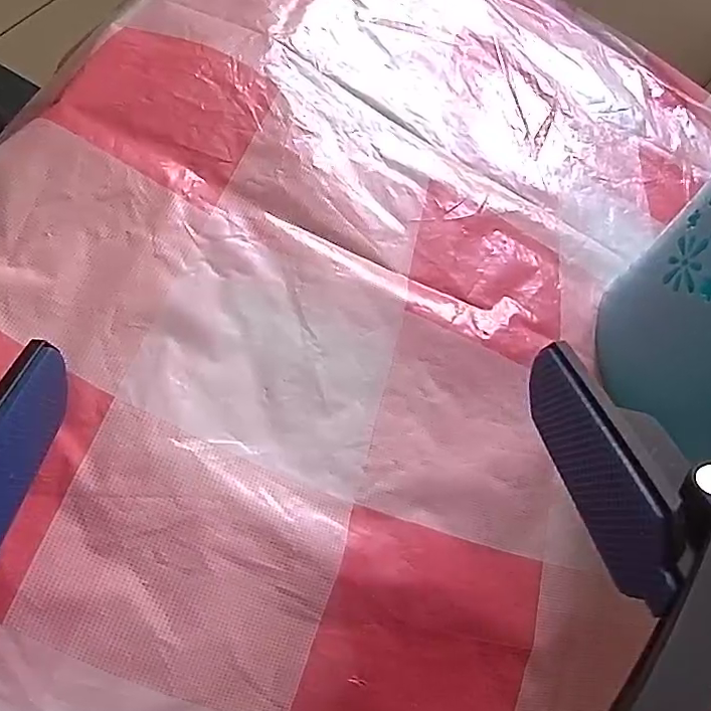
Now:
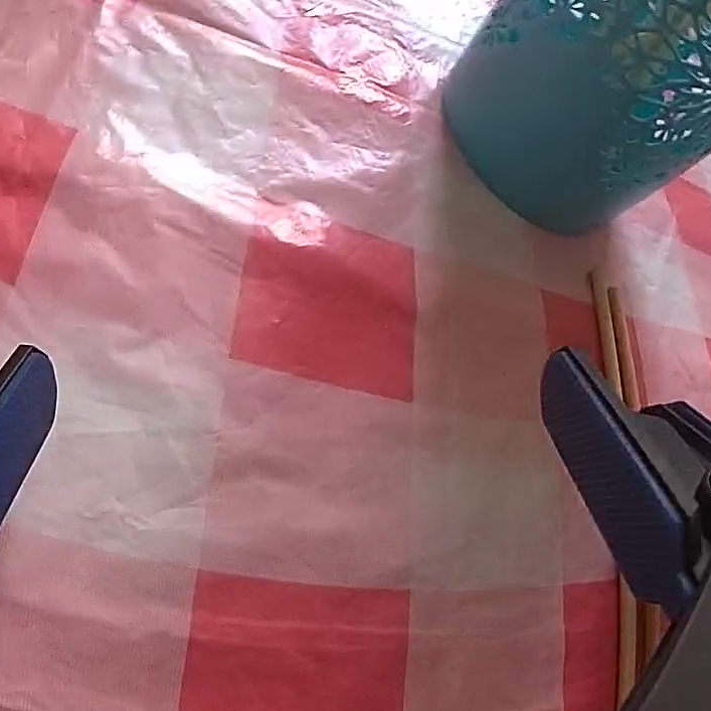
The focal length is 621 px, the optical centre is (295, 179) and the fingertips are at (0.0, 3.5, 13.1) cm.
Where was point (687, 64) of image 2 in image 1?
out of view
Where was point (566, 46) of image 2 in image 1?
out of view
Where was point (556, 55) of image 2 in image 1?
out of view
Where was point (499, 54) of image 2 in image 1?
[684, 304]
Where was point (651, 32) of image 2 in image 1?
out of view
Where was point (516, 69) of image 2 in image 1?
[706, 331]
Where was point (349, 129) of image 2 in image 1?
[487, 395]
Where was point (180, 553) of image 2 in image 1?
out of view
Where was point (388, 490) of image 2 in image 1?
out of view
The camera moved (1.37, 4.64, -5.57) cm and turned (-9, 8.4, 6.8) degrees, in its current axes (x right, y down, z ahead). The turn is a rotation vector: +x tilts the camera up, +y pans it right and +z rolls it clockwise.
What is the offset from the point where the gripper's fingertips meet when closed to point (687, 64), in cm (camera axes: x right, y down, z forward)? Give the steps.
Match in image 1: out of view, so can't triangulate
Estimated depth ~ 16.3 cm
Right of the camera ~ 12.2 cm
Down from the camera ~ -3.6 cm
Offset = (right, down, depth) - fingertips = (12.2, -3.6, 16.3) - (0.0, 3.5, 13.1) = (12.2, -7.1, 3.2) cm
Between the fingers? no
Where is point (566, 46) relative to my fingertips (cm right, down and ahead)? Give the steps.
Match in image 1: out of view, so can't triangulate
Estimated depth ~ 19.2 cm
Right of the camera ~ 9.2 cm
Down from the camera ~ -4.5 cm
Offset = (right, down, depth) - fingertips = (9.2, -4.5, 19.2) - (0.0, 3.5, 13.1) = (9.2, -8.0, 6.1) cm
Between the fingers? no
